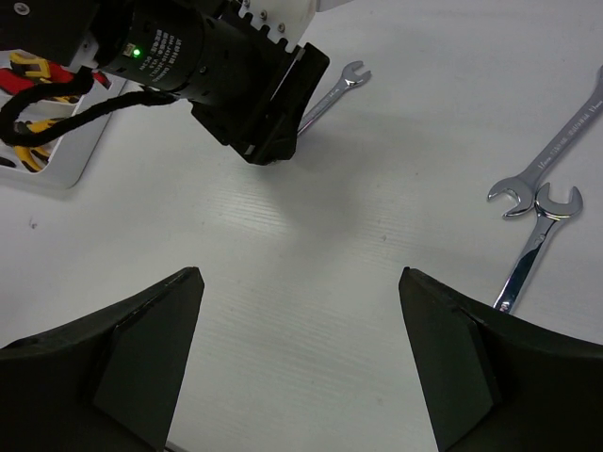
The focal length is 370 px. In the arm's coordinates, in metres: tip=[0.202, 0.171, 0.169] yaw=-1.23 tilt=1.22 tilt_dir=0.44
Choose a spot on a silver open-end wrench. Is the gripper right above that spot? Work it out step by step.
Silver open-end wrench: at (350, 80)
Where the gripper would land: (356, 319)
Offset right in the picture ≈ 0.007 m
Offset up in the picture ≈ 0.242 m
Picture right, in the arm's axes = (cos(yaw), sin(yaw)) = (cos(-1.23), sin(-1.23)) = (0.334, -0.942)
Picture up, in the arm's axes = (-sin(yaw), cos(yaw)) = (0.942, 0.334)
Move = offset right · picture right + offset up · picture up = 0.007 · (0.334, -0.942) + 0.242 · (0.942, 0.334) = (0.230, 0.074) m
Target = tip + move = (0.202, 0.171) + (0.230, 0.074) = (0.432, 0.245) m
Distance to move = √(0.230² + 0.074²) = 0.242 m
Lined up (within 0.02 m)? 0.242 ≥ 0.02, so no
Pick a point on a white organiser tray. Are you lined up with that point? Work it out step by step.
White organiser tray: at (73, 148)
Where the gripper would land: (356, 319)
Offset right in the picture ≈ -0.315 m
Offset up in the picture ≈ 0.201 m
Picture right, in the arm's axes = (cos(yaw), sin(yaw)) = (cos(-1.23), sin(-1.23)) = (0.334, -0.942)
Picture up, in the arm's axes = (-sin(yaw), cos(yaw)) = (0.942, 0.334)
Move = offset right · picture right + offset up · picture up = -0.315 · (0.334, -0.942) + 0.201 · (0.942, 0.334) = (0.084, 0.364) m
Target = tip + move = (0.202, 0.171) + (0.084, 0.364) = (0.286, 0.535) m
Distance to move = √(0.084² + 0.364²) = 0.374 m
Lined up (within 0.02 m)? 0.374 ≥ 0.02, so no
